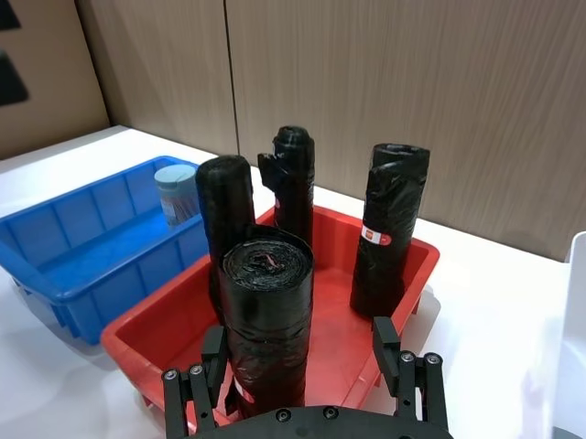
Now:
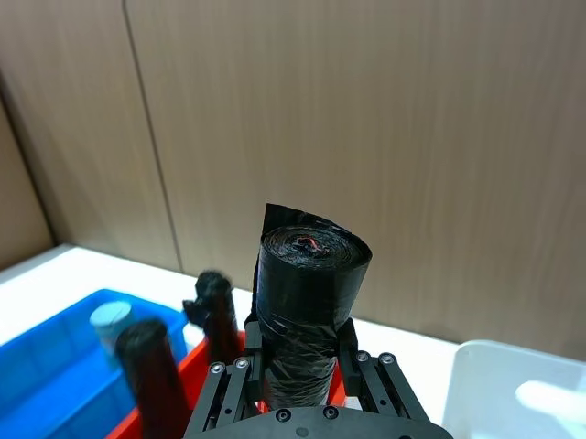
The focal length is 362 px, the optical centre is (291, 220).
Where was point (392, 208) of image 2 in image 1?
[502, 88]
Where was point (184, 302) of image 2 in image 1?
[261, 155]
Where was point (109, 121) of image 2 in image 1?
out of view
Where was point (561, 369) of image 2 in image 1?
out of view
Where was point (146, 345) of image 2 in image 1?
[229, 174]
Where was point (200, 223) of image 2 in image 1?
[265, 104]
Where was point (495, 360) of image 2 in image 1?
out of view
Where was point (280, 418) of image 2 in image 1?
on the gripper
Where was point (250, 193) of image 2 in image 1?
[329, 67]
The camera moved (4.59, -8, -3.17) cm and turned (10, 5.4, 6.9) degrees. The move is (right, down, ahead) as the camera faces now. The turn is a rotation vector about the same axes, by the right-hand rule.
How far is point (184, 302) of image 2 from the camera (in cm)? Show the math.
Match in image 1: (261, 155)
Lens distortion: small
With the camera's turn undone = (261, 155) rotated by (-10, -5.4, -6.9) degrees = (223, 224)
Disparity in y = 224 - 302 = -78 px
Pixels from centre = 224 - 220 = 4 px
Depth = (focal length · move down - pixels from centre · move ahead) / disparity = (362 · (-8) - 4 · (-3.17)) / (-78) = (-2896 - (-12.68)) / (-78) = -2883.32 / (-78) = 37.0 cm
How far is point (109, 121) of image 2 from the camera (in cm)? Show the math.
Match in image 1: out of view, so can't triangulate
Estimated depth ≈ 62.3 cm
